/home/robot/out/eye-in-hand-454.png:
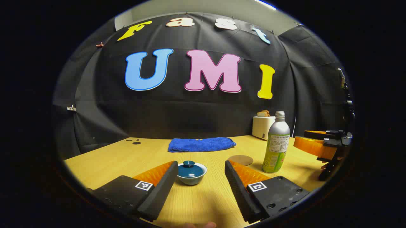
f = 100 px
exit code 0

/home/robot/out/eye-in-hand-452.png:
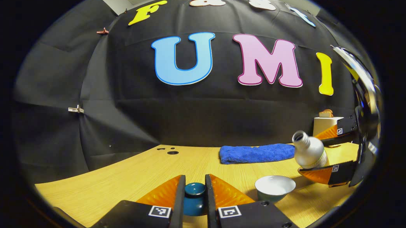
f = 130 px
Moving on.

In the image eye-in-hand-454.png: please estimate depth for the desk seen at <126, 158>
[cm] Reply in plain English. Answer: Estimated at 29.1 centimeters.
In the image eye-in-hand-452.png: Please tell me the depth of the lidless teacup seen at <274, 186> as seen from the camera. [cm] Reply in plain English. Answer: Looks like 17.8 centimeters.
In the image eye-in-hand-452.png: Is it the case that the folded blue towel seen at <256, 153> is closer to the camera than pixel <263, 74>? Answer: Yep
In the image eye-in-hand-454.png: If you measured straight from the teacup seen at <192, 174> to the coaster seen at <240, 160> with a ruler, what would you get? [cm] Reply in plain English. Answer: Straight line: 21.7 centimeters.
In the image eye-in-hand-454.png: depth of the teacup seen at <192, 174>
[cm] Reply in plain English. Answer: Its depth is about 18.4 centimeters.
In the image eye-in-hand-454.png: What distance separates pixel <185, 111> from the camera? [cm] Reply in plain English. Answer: That's 61.4 centimeters.
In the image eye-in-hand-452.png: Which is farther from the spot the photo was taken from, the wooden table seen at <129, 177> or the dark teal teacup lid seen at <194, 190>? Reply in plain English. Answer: The wooden table sits farther back.
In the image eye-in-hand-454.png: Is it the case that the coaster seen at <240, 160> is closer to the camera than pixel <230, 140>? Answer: Yep
